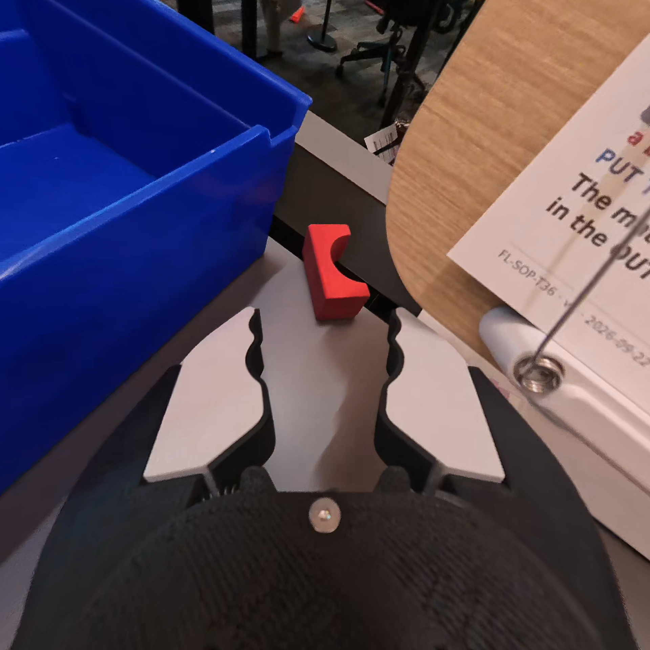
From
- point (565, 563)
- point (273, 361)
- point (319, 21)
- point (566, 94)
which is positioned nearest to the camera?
point (565, 563)

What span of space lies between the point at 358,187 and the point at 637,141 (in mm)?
227

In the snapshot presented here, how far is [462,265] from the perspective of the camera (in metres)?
0.085

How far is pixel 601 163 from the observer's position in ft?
0.226

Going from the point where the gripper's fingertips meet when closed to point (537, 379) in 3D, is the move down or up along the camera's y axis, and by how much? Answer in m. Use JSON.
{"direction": "down", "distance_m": 0.024}

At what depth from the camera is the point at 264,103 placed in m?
0.129

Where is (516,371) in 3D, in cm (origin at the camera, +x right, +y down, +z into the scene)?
(5.7, 1.4, 8.1)

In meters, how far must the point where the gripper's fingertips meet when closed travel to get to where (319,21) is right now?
3.367

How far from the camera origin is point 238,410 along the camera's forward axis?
7.5 cm

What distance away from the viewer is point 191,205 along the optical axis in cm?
9.6

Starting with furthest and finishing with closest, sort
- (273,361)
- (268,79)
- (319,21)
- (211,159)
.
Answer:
(319,21), (273,361), (268,79), (211,159)

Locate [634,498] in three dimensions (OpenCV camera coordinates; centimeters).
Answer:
(20.9, 11.7, 18.4)

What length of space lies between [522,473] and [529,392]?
0.029 metres

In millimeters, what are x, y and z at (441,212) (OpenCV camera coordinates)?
(39, -38, 91)

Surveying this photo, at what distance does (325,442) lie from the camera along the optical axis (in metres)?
0.157

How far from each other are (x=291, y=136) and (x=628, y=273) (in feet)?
0.430

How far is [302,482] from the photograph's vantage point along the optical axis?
14.5cm

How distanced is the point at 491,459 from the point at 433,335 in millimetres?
50

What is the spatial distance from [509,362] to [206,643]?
8.9 cm

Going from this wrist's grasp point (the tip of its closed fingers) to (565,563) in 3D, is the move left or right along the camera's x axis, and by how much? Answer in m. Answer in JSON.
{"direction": "right", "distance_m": 0.041}

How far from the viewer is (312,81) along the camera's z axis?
183.8 cm

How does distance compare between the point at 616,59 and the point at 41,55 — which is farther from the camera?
the point at 41,55

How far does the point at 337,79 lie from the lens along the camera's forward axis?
6.350 ft

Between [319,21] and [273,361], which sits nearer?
[273,361]

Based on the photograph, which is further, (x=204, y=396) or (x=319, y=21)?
(x=319, y=21)

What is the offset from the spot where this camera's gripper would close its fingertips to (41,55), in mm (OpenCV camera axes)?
(-186, -170, 34)

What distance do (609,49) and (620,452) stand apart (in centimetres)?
10.1
